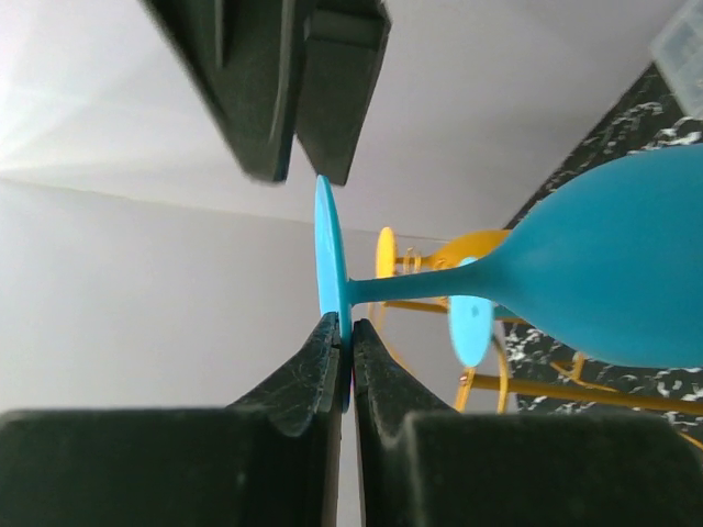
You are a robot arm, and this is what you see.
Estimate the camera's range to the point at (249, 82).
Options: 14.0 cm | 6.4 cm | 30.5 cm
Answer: 14.0 cm
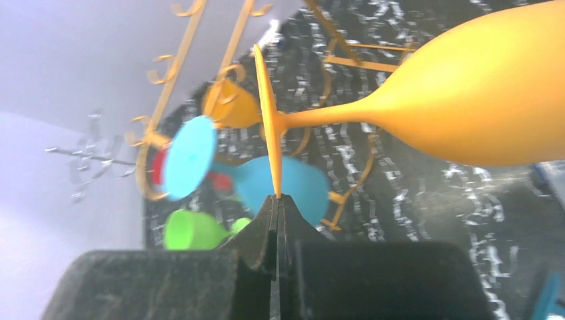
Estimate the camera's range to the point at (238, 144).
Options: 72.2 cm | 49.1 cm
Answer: 72.2 cm
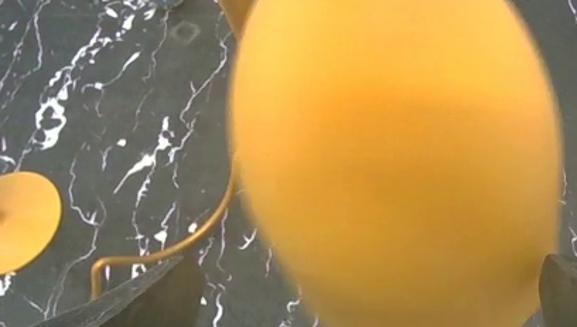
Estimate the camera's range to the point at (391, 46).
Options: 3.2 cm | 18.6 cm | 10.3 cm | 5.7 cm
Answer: 10.3 cm
